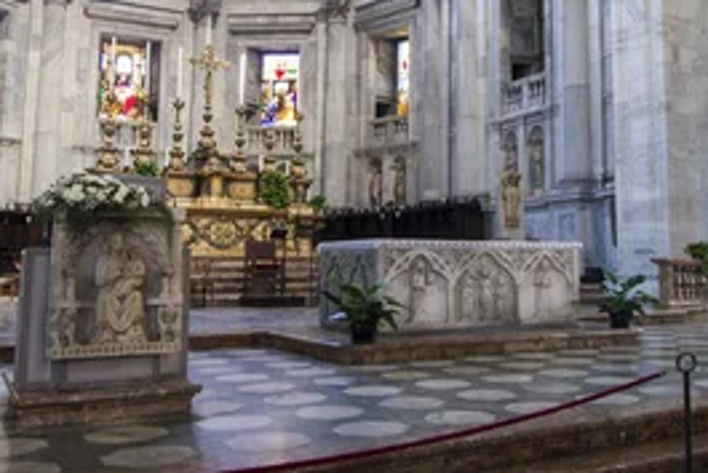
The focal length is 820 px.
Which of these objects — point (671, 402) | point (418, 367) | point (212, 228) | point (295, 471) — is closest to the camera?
point (295, 471)

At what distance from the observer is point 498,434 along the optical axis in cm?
432

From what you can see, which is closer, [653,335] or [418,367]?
[418,367]

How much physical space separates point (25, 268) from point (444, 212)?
562 inches

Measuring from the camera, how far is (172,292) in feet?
18.2

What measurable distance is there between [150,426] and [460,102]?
15.3 m

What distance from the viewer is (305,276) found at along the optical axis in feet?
52.4

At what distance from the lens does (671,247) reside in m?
12.9

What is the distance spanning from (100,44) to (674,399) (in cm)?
2130

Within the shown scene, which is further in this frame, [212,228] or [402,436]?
[212,228]

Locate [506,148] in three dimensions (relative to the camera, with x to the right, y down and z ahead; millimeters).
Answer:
(3462, -1997, 18212)

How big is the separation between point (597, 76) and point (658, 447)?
39.0 ft

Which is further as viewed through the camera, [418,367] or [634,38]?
[634,38]

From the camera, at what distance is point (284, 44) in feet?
79.2

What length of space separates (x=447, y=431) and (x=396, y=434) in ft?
0.94

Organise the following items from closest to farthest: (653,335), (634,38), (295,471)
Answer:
(295,471) → (653,335) → (634,38)

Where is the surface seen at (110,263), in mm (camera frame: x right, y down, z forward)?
(-1463, 141, 5374)

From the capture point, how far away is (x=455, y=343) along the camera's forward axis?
784 cm

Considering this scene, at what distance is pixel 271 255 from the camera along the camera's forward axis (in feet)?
48.7

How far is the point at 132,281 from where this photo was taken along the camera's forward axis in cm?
542

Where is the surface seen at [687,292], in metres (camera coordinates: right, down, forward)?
(5.16, 0.87, 12.29)

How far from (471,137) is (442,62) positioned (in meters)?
2.34

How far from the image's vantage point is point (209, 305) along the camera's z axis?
14.4 meters
